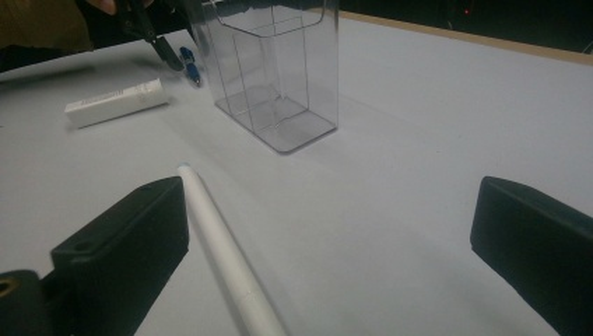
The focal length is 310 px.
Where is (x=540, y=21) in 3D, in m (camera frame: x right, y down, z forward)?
(1.183, -0.707, 1.463)

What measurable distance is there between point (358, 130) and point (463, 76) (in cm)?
15.0

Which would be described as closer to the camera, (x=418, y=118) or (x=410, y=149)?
(x=410, y=149)

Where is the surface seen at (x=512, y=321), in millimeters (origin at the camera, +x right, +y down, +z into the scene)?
(90, 64, 125)

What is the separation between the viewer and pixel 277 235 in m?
0.172

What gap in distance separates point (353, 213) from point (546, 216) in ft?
0.382

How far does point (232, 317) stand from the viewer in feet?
0.452

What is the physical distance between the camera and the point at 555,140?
0.711 ft

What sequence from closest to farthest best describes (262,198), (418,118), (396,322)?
1. (396,322)
2. (262,198)
3. (418,118)

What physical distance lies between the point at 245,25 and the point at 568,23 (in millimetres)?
1764

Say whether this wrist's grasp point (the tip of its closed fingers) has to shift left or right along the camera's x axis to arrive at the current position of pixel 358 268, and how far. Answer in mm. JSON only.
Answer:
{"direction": "right", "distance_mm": 22}

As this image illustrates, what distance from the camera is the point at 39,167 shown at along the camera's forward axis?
0.805 feet

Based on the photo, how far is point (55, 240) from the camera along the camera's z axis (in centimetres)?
18.3

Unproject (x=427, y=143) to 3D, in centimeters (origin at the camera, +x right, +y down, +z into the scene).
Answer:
(9.8, -1.8, 22.7)

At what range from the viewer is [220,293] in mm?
147

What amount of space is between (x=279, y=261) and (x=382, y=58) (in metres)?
0.300

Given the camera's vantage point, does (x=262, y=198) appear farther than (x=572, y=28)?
No

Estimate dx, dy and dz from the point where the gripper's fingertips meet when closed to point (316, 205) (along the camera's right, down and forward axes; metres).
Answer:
(0.004, 0.016, 0.076)

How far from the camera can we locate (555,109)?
24.8 cm

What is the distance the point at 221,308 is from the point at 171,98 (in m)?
0.256

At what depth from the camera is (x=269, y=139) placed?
0.233 m

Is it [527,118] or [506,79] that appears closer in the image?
[527,118]

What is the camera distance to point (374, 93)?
0.299 m

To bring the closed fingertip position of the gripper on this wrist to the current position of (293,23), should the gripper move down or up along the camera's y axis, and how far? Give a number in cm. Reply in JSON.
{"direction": "up", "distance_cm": 11.4}

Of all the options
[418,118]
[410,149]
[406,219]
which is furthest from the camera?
[418,118]

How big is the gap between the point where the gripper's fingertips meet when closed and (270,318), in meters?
0.061
